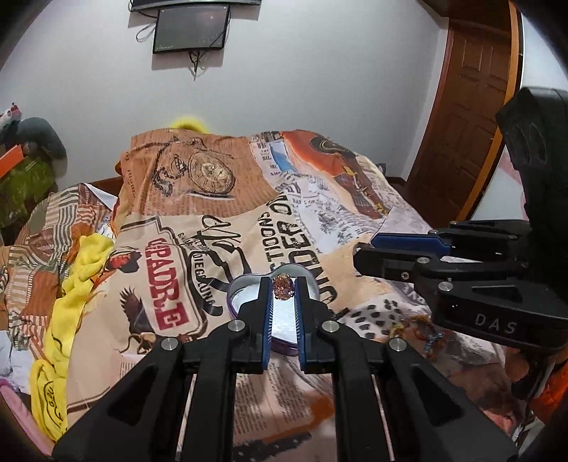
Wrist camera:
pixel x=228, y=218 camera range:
17.9 inches
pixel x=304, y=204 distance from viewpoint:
16.6 inches
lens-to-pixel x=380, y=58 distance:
46.1 inches
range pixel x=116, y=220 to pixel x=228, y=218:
12.0 inches
